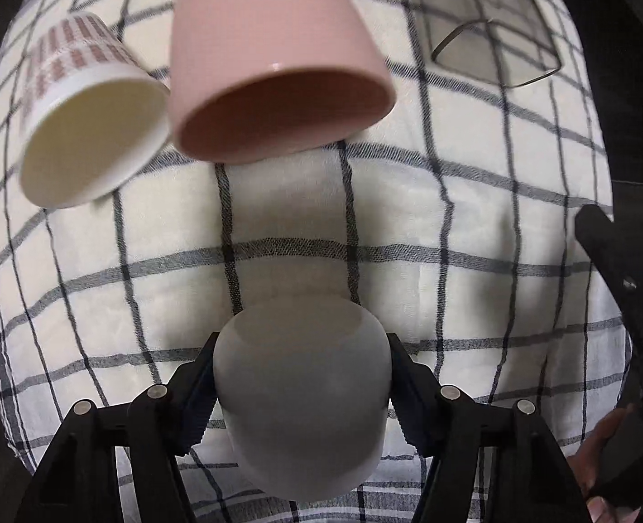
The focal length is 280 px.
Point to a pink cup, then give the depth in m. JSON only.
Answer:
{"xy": [275, 73], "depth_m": 0.051}

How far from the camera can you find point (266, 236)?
0.128 metres

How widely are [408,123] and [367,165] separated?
0.033 meters

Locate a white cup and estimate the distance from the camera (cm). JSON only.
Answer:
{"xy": [302, 395], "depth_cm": 7.5}

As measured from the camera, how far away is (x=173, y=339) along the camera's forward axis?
0.133 metres

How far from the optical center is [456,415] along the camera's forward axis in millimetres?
63

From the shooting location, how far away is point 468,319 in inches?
5.90

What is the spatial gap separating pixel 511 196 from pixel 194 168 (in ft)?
0.579

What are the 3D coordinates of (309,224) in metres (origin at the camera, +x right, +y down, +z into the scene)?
(-0.006, -0.017, 0.129)

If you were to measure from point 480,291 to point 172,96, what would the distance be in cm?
17.5

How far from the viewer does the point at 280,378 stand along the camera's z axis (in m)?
0.077

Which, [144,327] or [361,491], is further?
[361,491]

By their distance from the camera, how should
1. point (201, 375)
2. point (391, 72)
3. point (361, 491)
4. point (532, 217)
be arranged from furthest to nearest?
point (361, 491), point (532, 217), point (391, 72), point (201, 375)

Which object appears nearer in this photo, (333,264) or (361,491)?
(333,264)

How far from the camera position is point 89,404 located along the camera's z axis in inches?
2.21

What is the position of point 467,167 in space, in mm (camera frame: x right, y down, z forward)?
(80, -51, 131)

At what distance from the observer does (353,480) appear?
0.274 ft

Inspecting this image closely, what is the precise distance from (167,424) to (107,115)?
0.355 feet

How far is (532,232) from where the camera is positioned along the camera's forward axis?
0.143 metres
